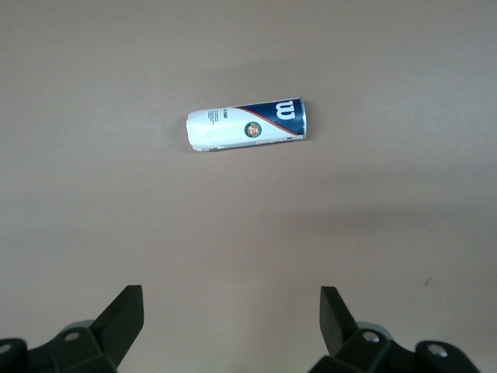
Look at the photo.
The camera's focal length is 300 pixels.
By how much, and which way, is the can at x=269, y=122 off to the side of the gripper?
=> 4.2cm to the right
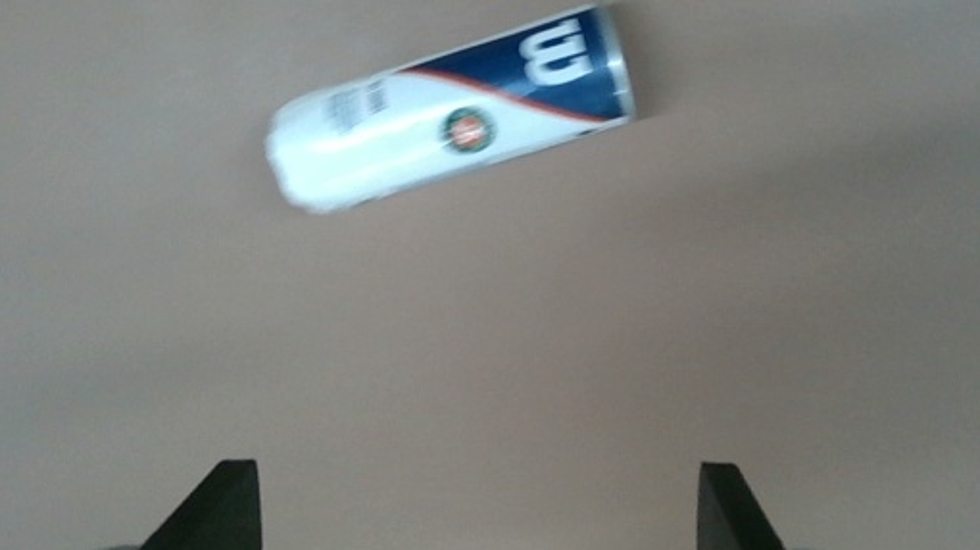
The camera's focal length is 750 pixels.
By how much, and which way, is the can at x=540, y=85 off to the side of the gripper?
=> 1.8cm to the right
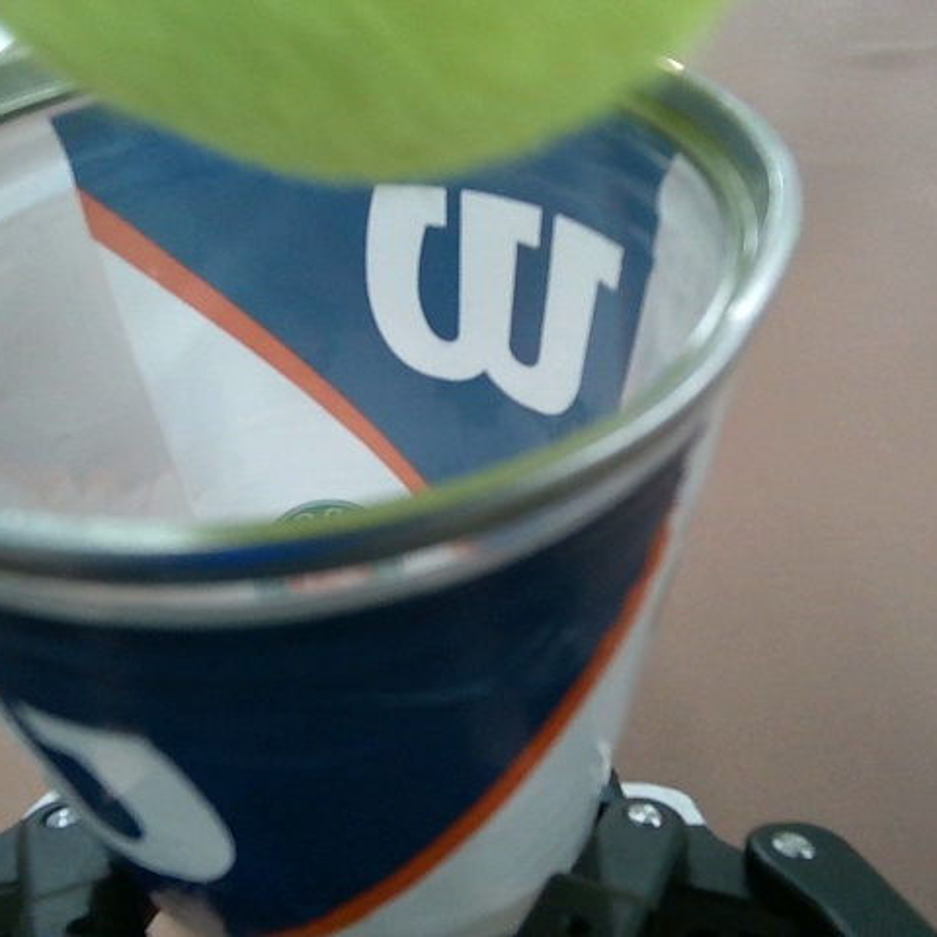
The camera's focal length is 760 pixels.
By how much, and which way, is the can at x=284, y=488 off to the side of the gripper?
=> 1.7cm to the left
